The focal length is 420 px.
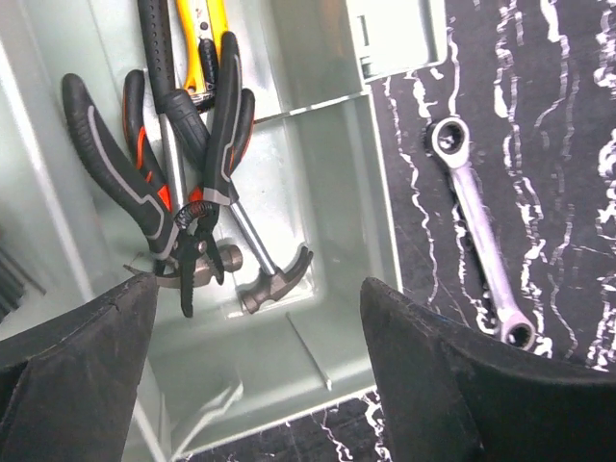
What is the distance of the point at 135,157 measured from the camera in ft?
0.878

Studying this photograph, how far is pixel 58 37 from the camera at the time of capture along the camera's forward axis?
254mm

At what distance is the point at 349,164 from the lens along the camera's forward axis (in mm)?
248

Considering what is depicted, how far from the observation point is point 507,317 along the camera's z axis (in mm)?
395

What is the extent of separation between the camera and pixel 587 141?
1.295 ft

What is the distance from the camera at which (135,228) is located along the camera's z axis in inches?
11.53

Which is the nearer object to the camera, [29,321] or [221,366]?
[29,321]

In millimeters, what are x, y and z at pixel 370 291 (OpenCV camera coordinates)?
(20, 20, 139)

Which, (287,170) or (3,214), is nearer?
(3,214)

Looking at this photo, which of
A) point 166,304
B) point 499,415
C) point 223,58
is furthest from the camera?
point 166,304

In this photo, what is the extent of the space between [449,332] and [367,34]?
6.51 inches

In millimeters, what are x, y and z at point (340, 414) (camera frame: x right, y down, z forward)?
(28, 165, 377)

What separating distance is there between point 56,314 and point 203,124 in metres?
0.146

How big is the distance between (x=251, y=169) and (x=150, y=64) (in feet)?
0.322

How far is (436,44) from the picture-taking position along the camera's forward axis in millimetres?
229

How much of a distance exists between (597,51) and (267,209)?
31.3 centimetres

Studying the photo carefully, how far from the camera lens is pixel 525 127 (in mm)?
373

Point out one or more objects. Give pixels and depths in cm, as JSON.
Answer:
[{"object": "box", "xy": [315, 192], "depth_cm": 31.2}, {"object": "small hammer", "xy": [274, 279], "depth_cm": 31.6}]
